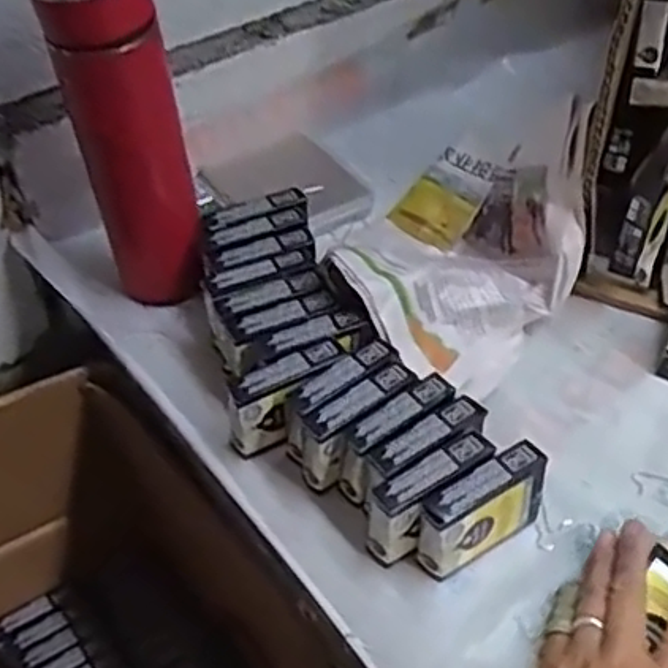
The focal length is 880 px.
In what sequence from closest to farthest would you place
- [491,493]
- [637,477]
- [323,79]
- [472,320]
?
[491,493] < [637,477] < [472,320] < [323,79]

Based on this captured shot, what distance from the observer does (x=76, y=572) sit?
0.752 m

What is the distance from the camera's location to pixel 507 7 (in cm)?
83.5

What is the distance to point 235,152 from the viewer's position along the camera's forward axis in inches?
30.15

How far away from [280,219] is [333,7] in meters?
0.230

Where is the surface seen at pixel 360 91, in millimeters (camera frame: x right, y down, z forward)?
(24, -219, 800)

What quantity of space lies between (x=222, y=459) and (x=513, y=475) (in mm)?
187

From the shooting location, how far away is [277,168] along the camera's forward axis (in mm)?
803

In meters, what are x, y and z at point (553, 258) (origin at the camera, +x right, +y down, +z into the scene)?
(0.153, -0.052, 0.607)

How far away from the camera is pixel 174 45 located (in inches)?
26.45

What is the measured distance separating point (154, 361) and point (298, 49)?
0.304 metres

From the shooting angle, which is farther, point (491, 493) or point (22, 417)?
point (22, 417)

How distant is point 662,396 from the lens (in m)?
0.573

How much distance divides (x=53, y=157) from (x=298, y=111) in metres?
0.221

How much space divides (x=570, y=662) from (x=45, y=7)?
45.8cm

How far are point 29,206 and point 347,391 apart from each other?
32.6 centimetres

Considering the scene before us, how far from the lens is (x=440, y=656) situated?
0.458 m

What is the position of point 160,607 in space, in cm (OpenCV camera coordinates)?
(-13.9, 22.0, 71.8)

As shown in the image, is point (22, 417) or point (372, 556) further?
point (22, 417)

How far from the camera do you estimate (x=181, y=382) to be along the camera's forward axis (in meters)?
0.606

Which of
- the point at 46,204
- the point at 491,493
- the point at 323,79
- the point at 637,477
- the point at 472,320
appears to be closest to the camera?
the point at 491,493

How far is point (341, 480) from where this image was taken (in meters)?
0.512
